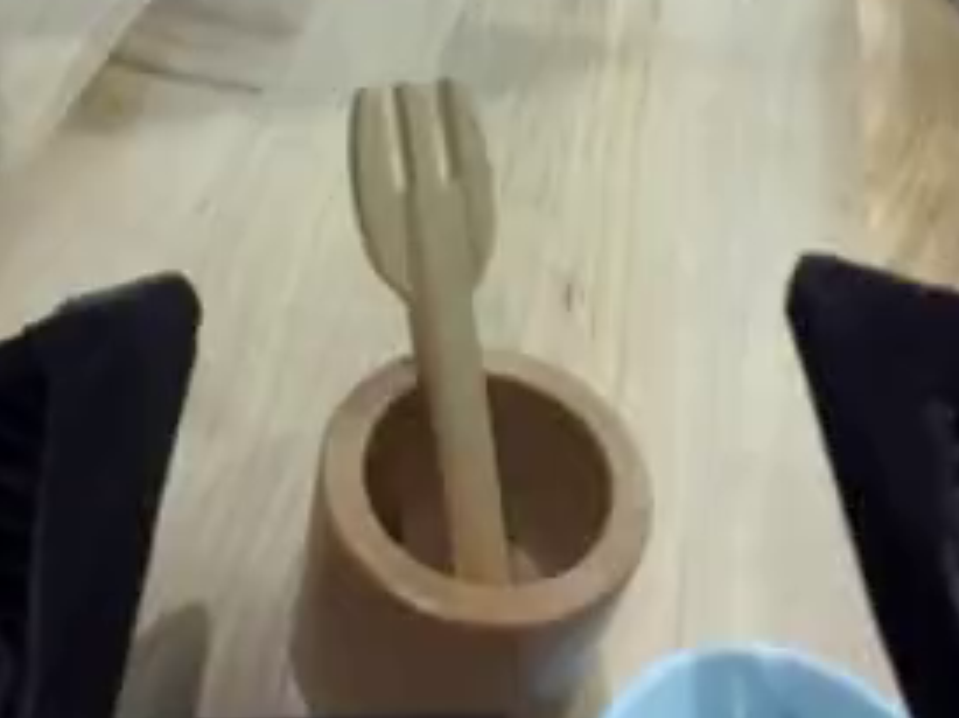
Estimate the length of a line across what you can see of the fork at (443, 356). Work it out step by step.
Real size ≈ 8.9 cm
Edge pixels: (409, 81), (471, 574)
Apparent size = √((471 − 409)² + (574 − 81)²) = 497 px
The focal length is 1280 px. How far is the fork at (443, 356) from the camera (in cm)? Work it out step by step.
Distance from the camera = focal length × real size ÷ apparent size = 1280 × 8.9 ÷ 497 = 22.9 cm
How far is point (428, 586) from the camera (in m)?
0.202
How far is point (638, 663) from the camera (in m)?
0.260
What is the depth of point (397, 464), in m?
0.231
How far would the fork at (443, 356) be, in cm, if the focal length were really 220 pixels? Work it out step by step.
Distance from the camera = focal length × real size ÷ apparent size = 220 × 8.9 ÷ 497 = 3.9 cm
